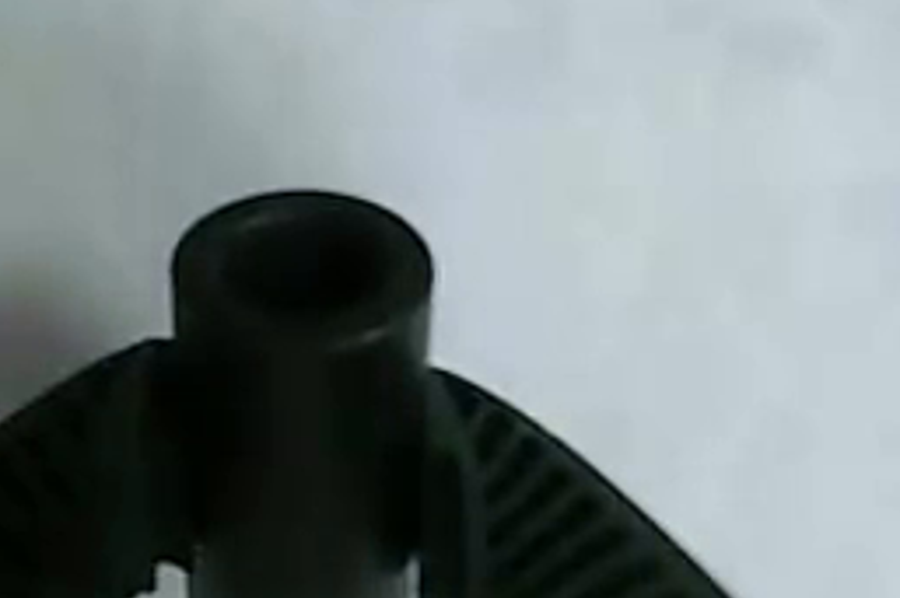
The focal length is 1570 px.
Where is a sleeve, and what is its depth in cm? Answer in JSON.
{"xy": [302, 501], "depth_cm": 12.0}
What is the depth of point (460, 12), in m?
0.15
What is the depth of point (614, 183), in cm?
14.9
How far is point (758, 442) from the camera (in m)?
0.15
